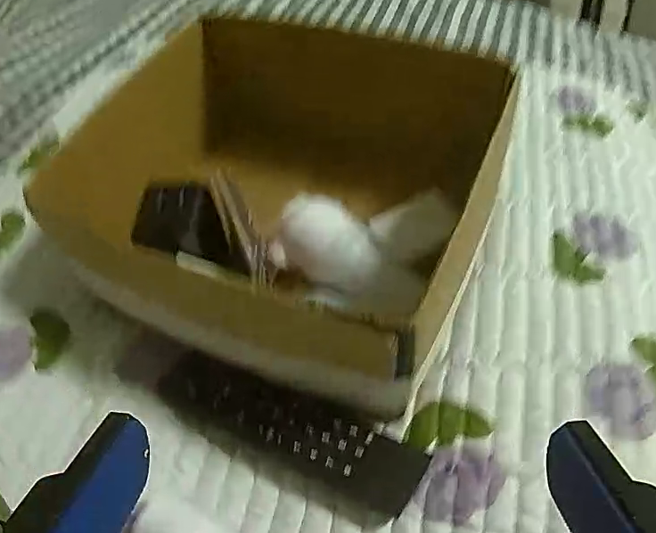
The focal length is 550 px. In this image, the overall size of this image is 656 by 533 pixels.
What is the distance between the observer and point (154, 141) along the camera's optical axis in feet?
1.141

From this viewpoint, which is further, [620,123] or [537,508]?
[620,123]

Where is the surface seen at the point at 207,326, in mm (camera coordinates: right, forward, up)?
(-57, 255, -28)

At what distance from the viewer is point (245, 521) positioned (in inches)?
9.62

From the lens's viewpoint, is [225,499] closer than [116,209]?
Yes

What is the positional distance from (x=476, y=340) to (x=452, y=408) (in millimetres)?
44

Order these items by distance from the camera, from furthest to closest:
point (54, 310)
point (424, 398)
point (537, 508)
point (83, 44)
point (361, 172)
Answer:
point (83, 44)
point (361, 172)
point (54, 310)
point (424, 398)
point (537, 508)

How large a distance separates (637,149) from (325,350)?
325 millimetres

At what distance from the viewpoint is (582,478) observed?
8.7 cm

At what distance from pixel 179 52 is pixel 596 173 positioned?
0.309 m

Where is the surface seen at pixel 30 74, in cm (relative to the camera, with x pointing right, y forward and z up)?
(-29.4, 46.2, 18.8)

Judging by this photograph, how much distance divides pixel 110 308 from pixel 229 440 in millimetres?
120

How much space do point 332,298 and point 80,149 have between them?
0.168 metres

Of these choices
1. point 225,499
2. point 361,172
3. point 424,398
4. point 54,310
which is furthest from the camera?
point 361,172

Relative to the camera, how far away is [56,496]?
0.077 m

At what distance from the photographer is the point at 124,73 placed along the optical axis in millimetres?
483

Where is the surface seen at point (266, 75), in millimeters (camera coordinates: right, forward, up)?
(-44, 365, 133)

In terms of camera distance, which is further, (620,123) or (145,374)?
(620,123)

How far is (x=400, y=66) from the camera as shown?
31.8cm

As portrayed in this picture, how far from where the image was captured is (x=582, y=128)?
40.4 cm

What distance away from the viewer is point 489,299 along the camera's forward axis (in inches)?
12.40

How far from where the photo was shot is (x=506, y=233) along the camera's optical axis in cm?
34.5

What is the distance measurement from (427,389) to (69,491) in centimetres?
23.3
